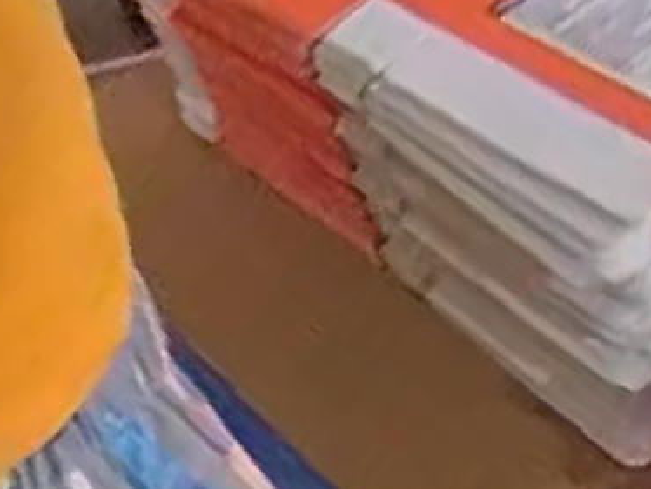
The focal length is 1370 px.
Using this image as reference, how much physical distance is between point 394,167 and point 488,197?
0.09 metres

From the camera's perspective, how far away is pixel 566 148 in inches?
24.41

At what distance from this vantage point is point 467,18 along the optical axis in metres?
0.74

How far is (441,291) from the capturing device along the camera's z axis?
2.541 feet

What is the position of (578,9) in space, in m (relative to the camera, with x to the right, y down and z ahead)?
(0.131, -0.123, 0.701)

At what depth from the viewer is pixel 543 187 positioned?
616 mm

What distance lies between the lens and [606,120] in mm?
631

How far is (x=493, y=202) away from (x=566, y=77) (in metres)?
0.09

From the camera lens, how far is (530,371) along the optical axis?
73.2cm

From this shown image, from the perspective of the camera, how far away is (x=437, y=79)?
0.68m

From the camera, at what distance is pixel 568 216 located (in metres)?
0.60

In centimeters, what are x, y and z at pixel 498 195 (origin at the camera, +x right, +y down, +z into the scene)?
(8.1, -2.3, 63.6)

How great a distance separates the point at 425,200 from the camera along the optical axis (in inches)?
27.90

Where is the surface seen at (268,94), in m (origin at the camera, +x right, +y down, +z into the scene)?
(-0.032, -0.086, 0.791)
